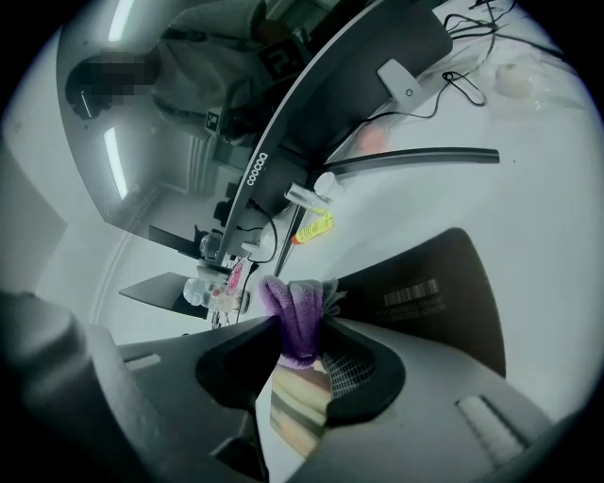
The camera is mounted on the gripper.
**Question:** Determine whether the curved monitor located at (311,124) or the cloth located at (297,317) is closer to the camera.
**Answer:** the cloth

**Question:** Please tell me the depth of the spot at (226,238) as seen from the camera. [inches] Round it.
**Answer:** about 10 in

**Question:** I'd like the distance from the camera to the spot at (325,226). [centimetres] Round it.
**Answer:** about 19 cm

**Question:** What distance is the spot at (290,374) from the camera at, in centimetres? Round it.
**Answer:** about 14 cm

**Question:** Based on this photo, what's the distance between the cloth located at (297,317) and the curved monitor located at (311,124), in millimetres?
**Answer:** about 213 mm

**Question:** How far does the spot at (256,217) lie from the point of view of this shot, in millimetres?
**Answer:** about 284 mm

